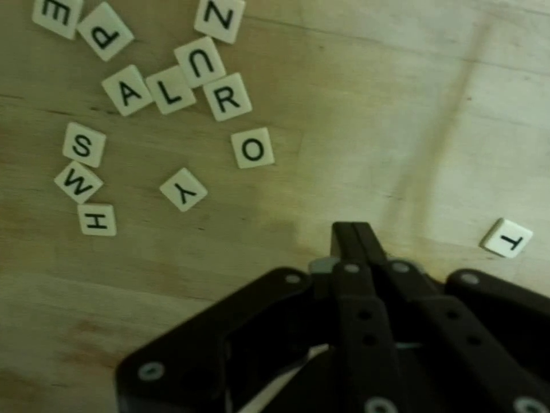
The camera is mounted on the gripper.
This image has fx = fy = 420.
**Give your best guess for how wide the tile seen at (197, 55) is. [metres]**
I'd estimate 0.019 m.

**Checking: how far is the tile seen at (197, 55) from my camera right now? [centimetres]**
Approximately 19.2 cm.

